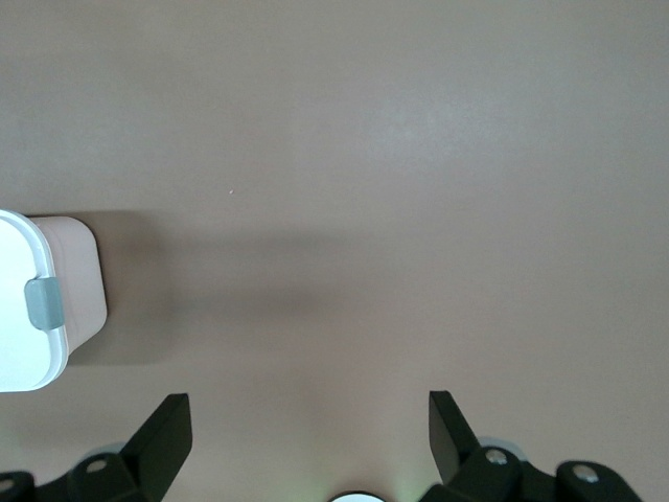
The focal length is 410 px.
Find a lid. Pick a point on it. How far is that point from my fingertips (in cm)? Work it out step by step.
Where the fingertips would meet: pixel (310, 400), depth ~ 16.4 cm
Lid: pixel (33, 342), depth ~ 50.8 cm
Ahead = object depth - fingertip depth = 50.8 - 16.4 = 34.4 cm
Right of the fingertips ~ -37.3 cm
Down from the fingertips ~ 5.4 cm
Straight-line distance = sqrt(ahead**2 + right**2 + down**2) = sqrt(34.4**2 + (-37.3)**2 + 5.4**2) = 51.0 cm
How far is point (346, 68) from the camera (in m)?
0.570
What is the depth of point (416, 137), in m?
0.583
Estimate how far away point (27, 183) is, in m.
0.630
